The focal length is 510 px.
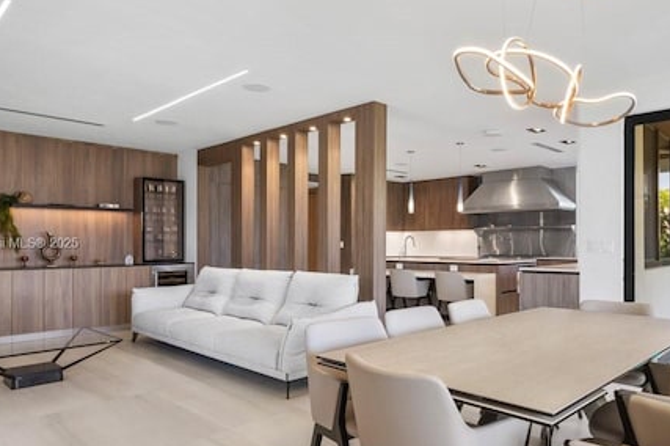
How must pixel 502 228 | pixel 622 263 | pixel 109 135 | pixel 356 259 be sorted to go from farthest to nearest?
pixel 502 228
pixel 109 135
pixel 356 259
pixel 622 263

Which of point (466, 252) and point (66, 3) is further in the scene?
point (466, 252)

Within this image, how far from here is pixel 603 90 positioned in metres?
4.57

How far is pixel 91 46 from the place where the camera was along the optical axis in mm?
4018

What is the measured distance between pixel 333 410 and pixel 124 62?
346 centimetres

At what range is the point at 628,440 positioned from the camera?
1.82 meters

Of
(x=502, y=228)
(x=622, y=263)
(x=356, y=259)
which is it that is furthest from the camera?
(x=502, y=228)

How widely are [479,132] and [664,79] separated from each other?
2.55 metres

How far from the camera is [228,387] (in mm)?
4228

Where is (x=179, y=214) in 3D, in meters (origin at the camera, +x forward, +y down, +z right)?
(8.24, -0.12, -2.40)

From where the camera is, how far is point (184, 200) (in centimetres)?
829

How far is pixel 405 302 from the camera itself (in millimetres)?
8300

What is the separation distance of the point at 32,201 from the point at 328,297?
4791 millimetres

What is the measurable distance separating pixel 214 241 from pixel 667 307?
6.25m

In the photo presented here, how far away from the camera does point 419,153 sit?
7958 millimetres

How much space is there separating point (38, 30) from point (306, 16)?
1.89 metres

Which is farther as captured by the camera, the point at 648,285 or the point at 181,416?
the point at 648,285

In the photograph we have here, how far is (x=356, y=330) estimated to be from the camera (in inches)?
98.2

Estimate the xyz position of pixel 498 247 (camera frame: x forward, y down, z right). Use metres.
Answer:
(9.91, 0.50, 3.31)

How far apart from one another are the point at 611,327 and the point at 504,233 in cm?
747

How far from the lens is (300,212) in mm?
6072

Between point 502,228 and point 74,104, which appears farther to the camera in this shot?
point 502,228

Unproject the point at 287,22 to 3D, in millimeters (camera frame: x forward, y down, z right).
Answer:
(3467, -1322, -296)
